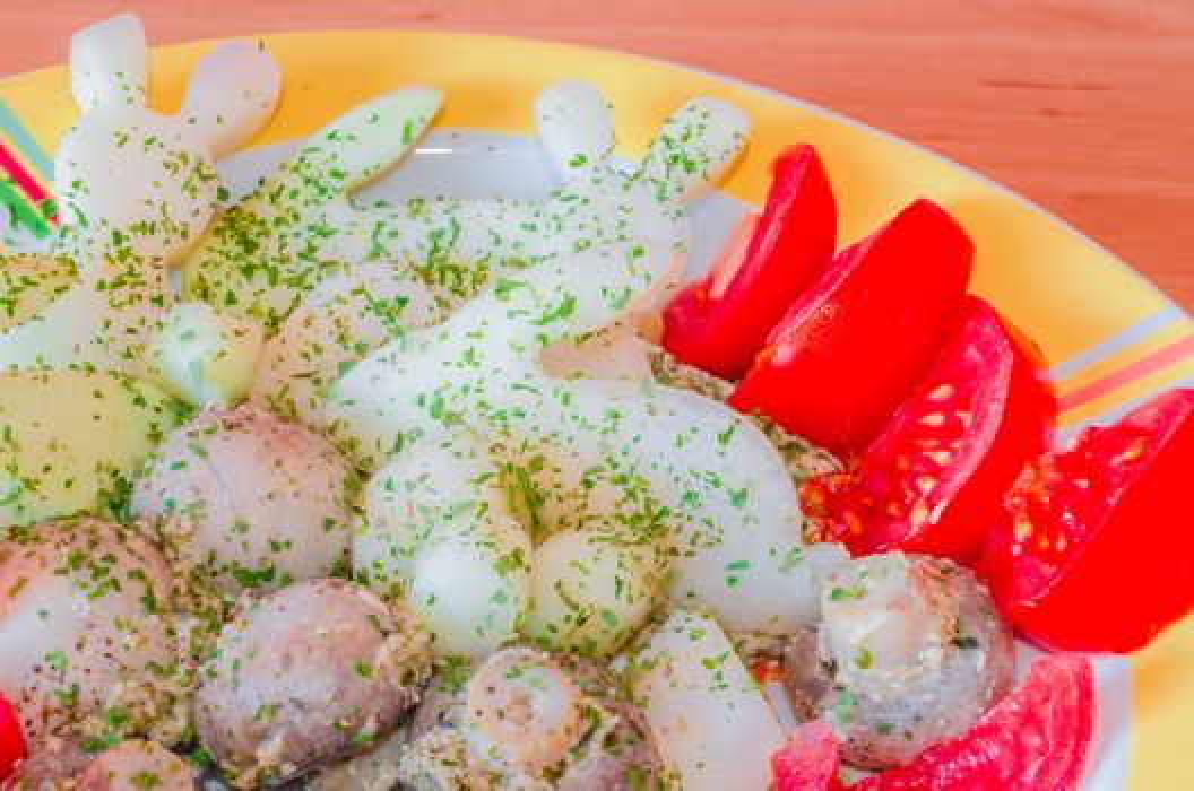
How far away does the mushroom at (901, 656) sit from the point where this was shot? (Unit: mm) -> 332 millimetres
What's the depth of the red tomato slice at (944, 450) in this frame? (Unit: mm) -> 372 millimetres
Distance of the mushroom at (901, 656) relative to the red tomato slice at (944, 450)? (Unit: mm) -> 49 millimetres
The spot at (200, 568) and the spot at (437, 125): distance? (Unit: mm) -> 118 millimetres
Let me know the depth of the spot at (874, 595). (Unit: mm) -> 334 millimetres
please estimate depth for the spot at (437, 125)
(Unit: mm) -> 430 millimetres
Measure the spot at (874, 595) to the spot at (1113, 446), straight line. (Unit: mm) -> 48 millimetres
